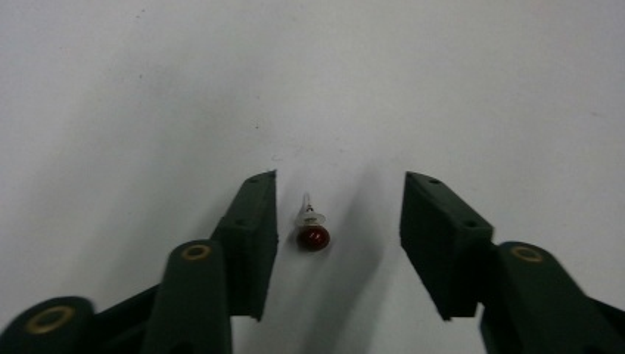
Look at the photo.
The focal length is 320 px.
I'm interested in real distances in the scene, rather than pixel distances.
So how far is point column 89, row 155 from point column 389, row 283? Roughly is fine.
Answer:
124 mm
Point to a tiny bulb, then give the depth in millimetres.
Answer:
column 313, row 226, 114 mm
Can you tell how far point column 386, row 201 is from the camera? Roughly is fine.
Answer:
130 mm
